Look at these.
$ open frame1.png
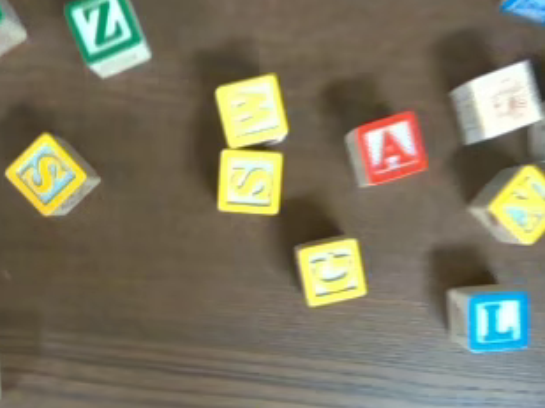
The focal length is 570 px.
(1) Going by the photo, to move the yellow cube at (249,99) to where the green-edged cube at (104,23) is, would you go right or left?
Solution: left
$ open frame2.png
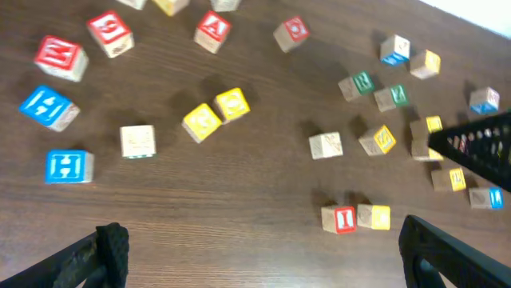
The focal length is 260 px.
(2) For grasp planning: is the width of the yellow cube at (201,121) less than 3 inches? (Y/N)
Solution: Y
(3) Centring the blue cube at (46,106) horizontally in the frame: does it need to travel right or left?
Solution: right
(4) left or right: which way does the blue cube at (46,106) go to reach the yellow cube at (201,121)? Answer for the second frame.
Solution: right
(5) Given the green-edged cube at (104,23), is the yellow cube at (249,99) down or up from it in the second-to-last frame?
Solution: down
